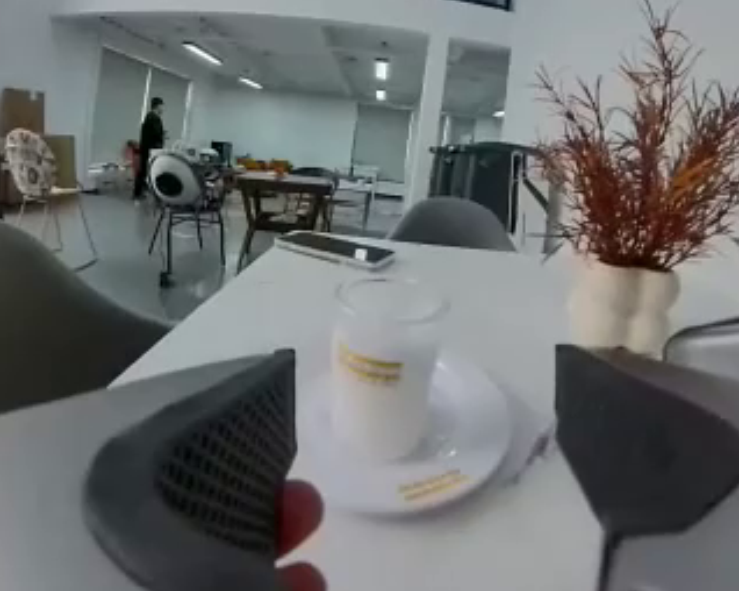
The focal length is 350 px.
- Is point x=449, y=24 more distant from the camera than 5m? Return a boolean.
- False
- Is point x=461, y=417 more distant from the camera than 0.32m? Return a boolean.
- False
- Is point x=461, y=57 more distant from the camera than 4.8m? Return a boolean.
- False
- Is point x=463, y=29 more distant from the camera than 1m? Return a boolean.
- True
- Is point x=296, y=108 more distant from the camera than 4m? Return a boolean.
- True
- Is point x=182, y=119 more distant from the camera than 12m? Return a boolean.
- False
